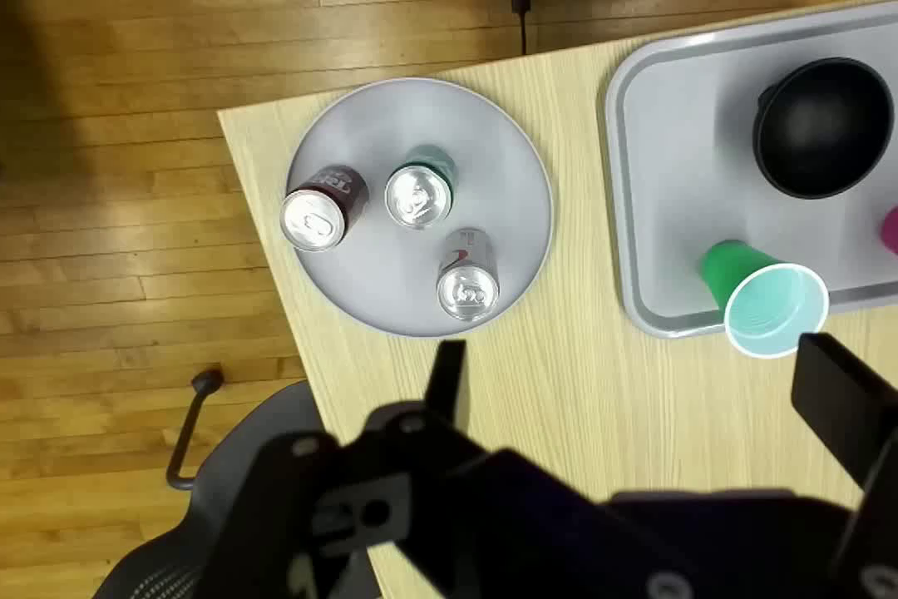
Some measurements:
After mirroring the image horizontally, which of the two has the larger x coordinate, the dark red Dr Pepper can at column 323, row 209 or the silver can at column 466, row 284?
(A) the dark red Dr Pepper can (B) the silver can
(A) the dark red Dr Pepper can
In a mirrored, selfie-style preview of this shot, which way from the silver can at column 466, row 284 is the dark red Dr Pepper can at column 323, row 209: right or left?
(A) right (B) left
(A) right
